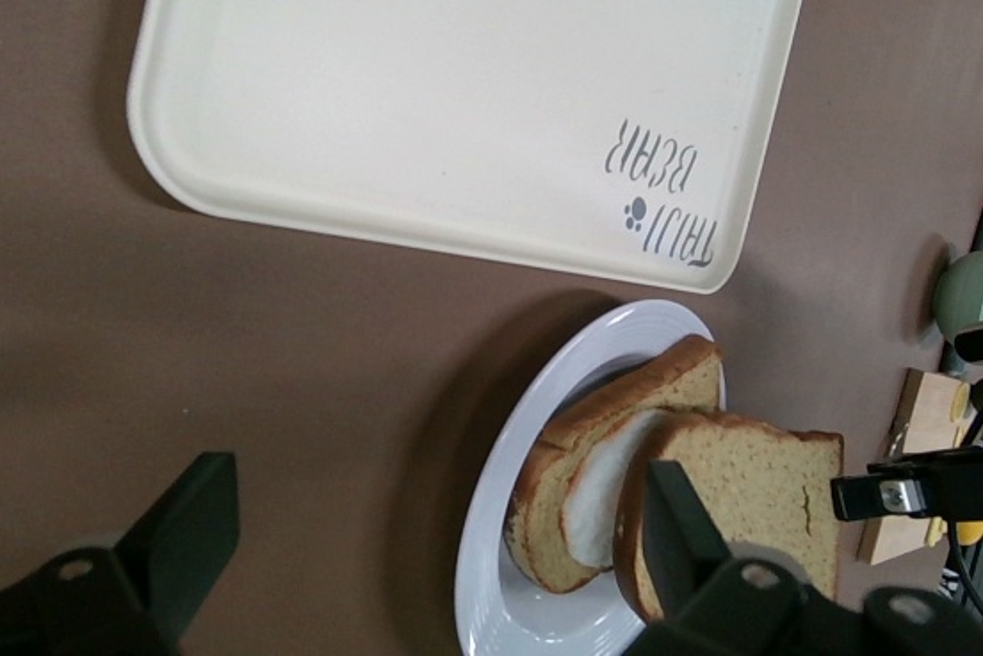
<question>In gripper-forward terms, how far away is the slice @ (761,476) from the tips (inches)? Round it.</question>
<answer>roughly 8 inches</answer>
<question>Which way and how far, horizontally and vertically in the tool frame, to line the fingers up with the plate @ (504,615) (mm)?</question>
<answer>right by 20 millimetres, then down by 134 millimetres</answer>
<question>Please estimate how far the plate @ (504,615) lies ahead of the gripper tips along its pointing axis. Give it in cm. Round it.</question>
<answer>roughly 15 centimetres</answer>
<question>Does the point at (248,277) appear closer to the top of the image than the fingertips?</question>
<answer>yes</answer>
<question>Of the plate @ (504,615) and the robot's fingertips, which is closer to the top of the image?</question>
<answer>the robot's fingertips</answer>
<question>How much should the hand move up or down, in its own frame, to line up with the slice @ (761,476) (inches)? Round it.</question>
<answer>down by 3 inches</answer>
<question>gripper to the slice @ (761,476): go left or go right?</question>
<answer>right</answer>
